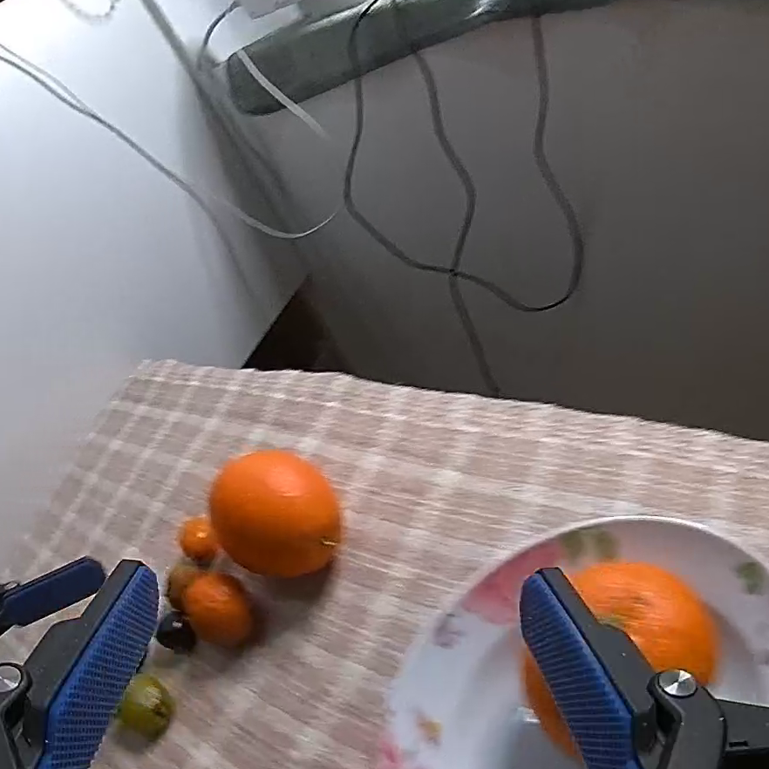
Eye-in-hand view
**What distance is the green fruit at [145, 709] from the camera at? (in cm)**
24.9

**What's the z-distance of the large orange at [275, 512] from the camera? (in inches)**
10.0

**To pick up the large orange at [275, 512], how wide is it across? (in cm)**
6.6

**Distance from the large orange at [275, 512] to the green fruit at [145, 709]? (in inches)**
5.3

